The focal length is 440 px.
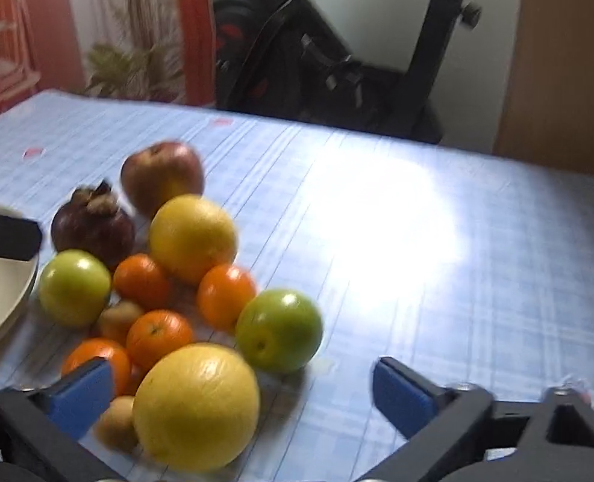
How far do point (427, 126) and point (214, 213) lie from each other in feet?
2.719

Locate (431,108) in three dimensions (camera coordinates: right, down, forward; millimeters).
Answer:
(318, -308, 990)

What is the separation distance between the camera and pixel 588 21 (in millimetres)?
382

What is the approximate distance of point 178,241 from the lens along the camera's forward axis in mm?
261

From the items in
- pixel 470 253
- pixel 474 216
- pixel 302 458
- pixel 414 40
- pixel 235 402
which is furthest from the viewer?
pixel 414 40

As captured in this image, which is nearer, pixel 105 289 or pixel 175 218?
pixel 105 289

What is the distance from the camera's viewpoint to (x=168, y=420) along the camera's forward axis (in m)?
0.168

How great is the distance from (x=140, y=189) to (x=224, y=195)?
3.34 inches

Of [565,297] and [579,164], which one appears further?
[579,164]

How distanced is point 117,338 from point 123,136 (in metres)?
0.308

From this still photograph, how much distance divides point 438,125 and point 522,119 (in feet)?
1.680

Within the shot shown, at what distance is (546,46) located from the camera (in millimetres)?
436

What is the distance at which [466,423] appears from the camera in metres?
0.075

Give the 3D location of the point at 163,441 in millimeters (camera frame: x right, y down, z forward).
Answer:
(-54, 84, 168)

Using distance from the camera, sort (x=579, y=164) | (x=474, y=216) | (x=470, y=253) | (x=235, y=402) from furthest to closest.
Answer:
(x=579, y=164)
(x=474, y=216)
(x=470, y=253)
(x=235, y=402)

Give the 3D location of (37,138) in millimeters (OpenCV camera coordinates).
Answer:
(-313, -128, 476)

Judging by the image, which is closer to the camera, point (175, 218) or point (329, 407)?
point (329, 407)

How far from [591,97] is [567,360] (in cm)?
34.2

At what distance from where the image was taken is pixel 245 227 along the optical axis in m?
0.343

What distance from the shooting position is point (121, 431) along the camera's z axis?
193 millimetres

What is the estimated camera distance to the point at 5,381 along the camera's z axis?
0.219m

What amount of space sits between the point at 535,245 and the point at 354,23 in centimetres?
111.0

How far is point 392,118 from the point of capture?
1001 mm
